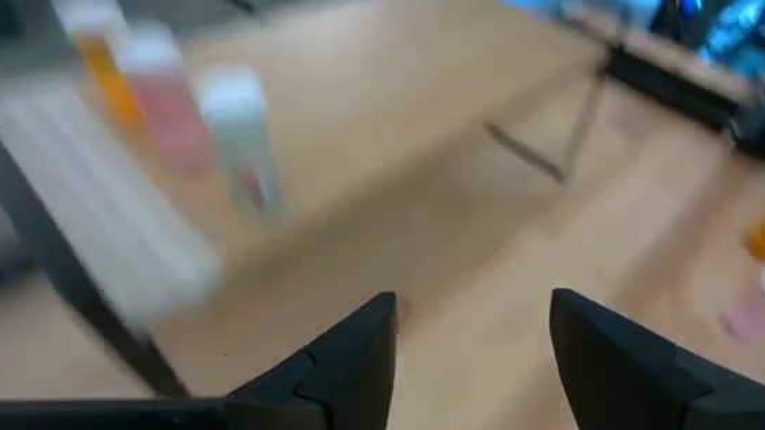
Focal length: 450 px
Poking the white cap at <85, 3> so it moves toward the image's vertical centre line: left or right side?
left
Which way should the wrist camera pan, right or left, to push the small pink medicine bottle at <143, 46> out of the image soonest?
right
